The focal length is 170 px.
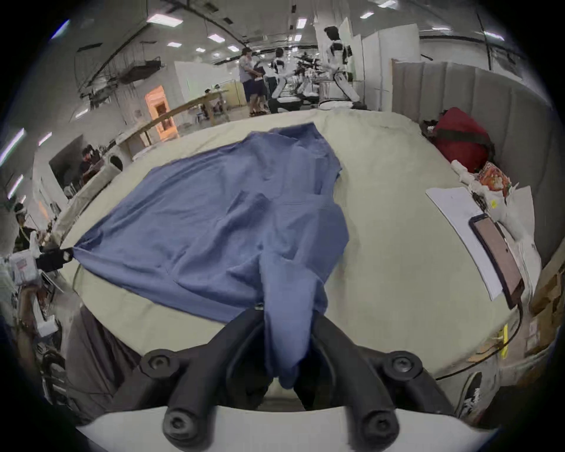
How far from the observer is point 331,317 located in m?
0.130

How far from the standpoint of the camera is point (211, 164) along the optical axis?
1.228 ft

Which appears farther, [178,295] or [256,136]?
[256,136]

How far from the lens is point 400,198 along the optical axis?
0.216 meters

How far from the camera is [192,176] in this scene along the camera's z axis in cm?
35.0

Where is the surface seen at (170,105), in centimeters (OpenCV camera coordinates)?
(-460.3, -495.0, 461.2)

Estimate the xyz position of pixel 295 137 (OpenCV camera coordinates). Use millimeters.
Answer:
(31, -216, 372)

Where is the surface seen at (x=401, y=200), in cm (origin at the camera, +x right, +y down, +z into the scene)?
(18.3, -3.9, 21.3)

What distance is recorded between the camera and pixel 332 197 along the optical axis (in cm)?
23.1

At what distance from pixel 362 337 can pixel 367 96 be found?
419.6 cm

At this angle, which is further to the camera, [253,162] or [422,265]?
[253,162]

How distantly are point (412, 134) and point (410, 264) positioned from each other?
573 millimetres

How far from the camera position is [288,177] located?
0.261 m

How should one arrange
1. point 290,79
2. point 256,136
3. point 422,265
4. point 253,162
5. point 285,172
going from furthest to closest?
point 290,79, point 256,136, point 253,162, point 285,172, point 422,265

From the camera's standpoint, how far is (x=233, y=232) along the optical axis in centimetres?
20.3

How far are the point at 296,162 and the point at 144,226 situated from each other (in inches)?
12.37

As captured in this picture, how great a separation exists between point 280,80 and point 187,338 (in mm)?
4042

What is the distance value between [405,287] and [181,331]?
0.237m

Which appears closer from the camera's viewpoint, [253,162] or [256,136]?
[253,162]

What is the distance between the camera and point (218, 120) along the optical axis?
4646 mm

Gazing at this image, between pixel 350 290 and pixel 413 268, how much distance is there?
0.081 m

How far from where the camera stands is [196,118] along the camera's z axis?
5323 millimetres

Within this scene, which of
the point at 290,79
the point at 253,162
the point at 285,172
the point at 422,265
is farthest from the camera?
the point at 290,79
